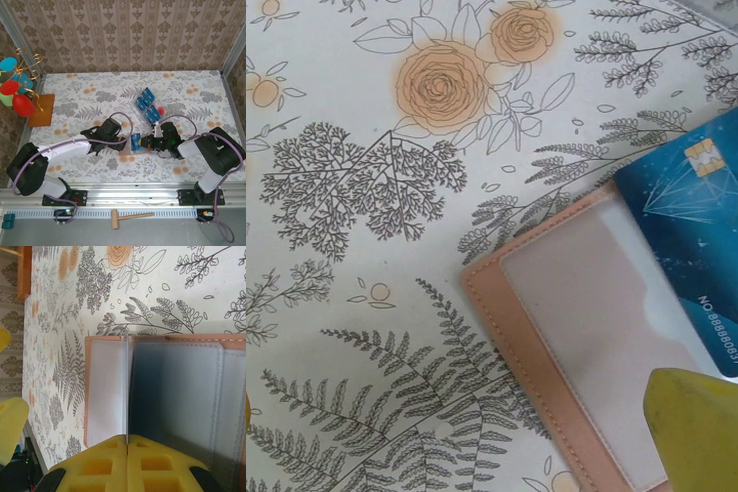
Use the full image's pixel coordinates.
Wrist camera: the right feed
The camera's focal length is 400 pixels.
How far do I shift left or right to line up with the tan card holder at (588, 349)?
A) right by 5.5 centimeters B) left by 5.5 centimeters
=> A
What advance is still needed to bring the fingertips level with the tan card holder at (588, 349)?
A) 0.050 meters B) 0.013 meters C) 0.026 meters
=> A
